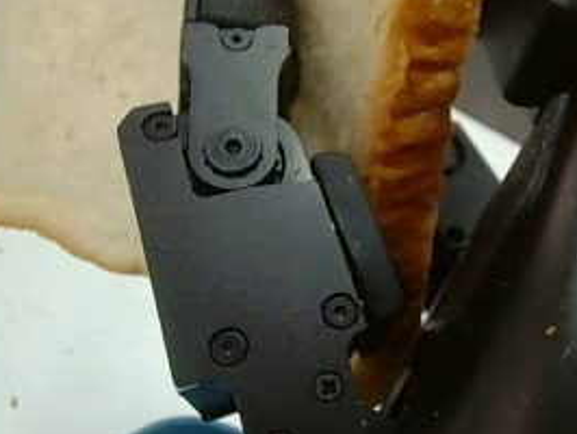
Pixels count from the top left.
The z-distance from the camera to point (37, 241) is 26.0 centimetres.
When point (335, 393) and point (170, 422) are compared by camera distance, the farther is point (170, 422).
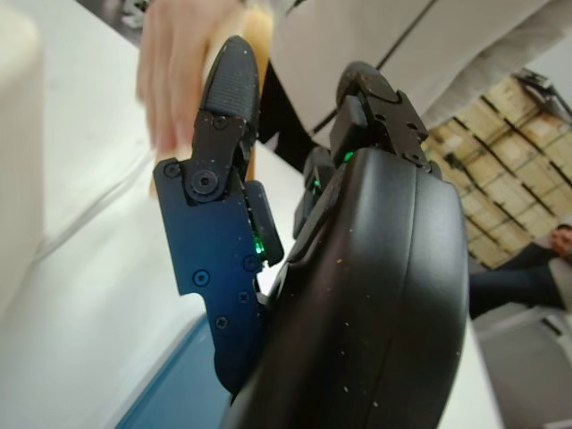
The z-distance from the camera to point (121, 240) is 22.7 centimetres.
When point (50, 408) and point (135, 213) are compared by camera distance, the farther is point (135, 213).
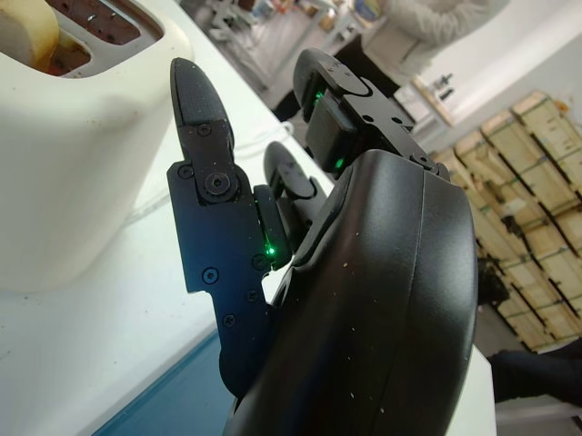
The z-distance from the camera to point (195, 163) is 7.7 centimetres.
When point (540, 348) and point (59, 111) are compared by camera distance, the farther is point (540, 348).
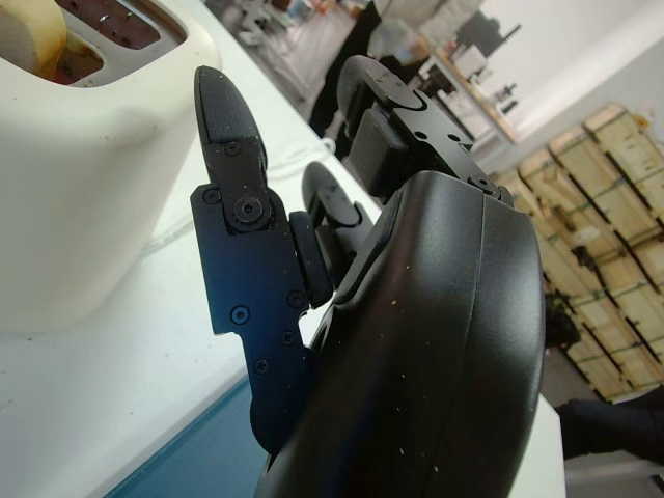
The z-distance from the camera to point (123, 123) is 9.1 centimetres.
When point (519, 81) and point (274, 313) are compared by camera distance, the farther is point (519, 81).
